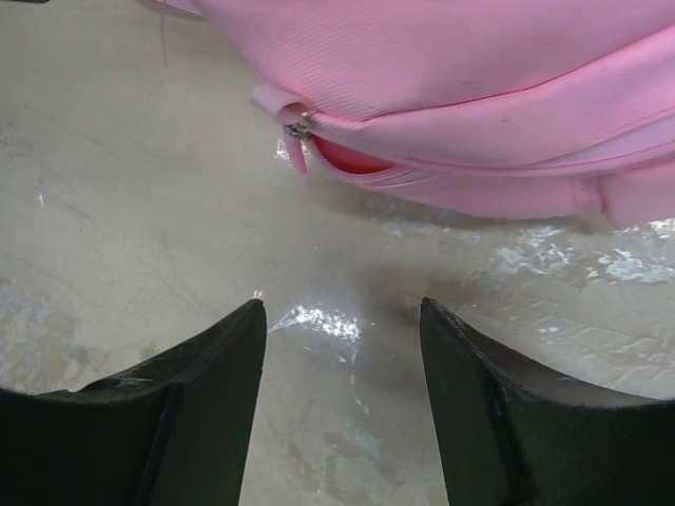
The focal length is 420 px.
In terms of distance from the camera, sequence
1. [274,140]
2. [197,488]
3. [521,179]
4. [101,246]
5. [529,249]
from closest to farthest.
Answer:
1. [197,488]
2. [521,179]
3. [529,249]
4. [274,140]
5. [101,246]

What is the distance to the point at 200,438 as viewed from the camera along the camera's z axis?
83mm

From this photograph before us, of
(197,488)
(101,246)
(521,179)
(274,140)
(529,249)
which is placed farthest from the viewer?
(101,246)

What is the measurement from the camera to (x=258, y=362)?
0.14m

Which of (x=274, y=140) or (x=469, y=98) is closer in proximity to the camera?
(x=469, y=98)

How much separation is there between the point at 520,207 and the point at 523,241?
1.68 inches

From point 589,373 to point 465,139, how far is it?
0.12m

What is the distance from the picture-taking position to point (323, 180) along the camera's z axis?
0.21 meters

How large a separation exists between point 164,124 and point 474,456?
0.23 m

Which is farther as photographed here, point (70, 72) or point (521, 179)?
point (70, 72)

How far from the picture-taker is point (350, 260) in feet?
0.66

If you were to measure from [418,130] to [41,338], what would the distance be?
11.28 inches

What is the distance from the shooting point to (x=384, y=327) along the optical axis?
0.643 feet

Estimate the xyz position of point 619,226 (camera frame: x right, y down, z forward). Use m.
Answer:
(0.110, -0.013, 0.165)

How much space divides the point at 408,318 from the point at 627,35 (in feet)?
0.44

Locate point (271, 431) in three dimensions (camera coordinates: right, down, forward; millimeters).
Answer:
(-39, 89, 214)

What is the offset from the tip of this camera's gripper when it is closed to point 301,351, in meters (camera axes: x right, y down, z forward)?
(-0.021, 0.028, 0.060)

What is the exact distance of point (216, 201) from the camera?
8.89 inches

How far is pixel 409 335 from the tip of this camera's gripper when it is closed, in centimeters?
5.6

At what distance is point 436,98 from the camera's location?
94mm

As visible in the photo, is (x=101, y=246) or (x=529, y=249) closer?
(x=529, y=249)

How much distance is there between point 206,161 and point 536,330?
187mm

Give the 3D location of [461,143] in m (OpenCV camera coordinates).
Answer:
(0.028, -0.028, 0.101)

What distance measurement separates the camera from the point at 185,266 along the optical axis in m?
0.23

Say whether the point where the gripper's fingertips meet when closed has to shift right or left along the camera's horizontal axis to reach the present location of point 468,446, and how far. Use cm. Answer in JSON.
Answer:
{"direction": "right", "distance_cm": 2.9}

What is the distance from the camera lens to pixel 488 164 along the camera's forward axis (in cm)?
10.6

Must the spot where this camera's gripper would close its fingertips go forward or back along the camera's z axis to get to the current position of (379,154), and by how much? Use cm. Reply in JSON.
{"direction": "back", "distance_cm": 3.6}
